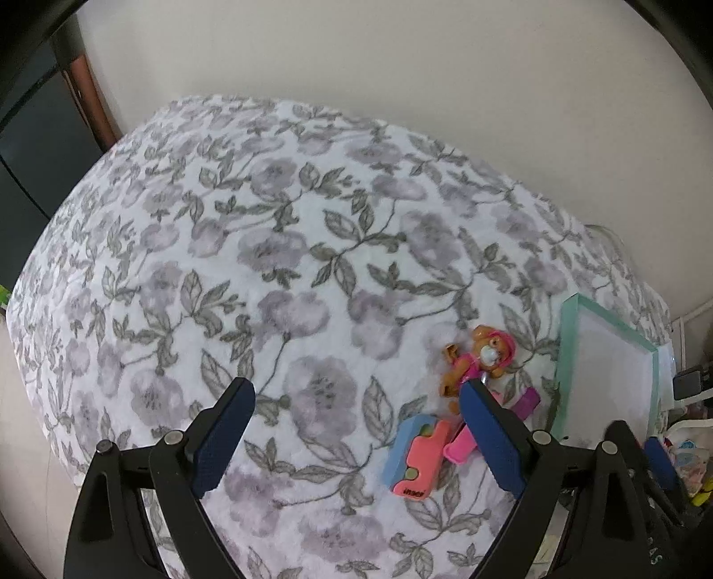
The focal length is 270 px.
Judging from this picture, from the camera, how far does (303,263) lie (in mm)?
263

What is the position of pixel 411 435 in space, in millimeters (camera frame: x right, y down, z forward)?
(44, 101, 193)

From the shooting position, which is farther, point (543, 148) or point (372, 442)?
point (543, 148)

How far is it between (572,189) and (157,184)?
65.4 cm

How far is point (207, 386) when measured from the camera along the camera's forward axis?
0.213 m

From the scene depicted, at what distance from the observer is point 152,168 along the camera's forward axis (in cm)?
32.3

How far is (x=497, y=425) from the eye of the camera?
0.077 metres

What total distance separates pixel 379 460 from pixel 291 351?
0.119 metres

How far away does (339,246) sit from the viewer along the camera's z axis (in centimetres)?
27.1

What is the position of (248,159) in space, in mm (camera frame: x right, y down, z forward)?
(-150, -206, 323)

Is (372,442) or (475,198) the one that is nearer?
(372,442)

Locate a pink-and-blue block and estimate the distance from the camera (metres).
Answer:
(417,454), 0.185 metres

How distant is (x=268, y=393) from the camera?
216mm

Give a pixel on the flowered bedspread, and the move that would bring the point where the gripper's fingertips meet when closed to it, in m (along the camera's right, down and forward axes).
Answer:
(268, 267), offset (-0.086, -0.072, 0.129)

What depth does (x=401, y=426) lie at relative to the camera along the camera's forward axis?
204 millimetres

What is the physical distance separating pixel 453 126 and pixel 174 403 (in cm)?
51.4

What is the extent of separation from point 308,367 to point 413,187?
242 mm

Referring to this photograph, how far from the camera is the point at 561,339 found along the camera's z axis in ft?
0.788

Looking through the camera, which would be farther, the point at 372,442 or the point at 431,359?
the point at 431,359
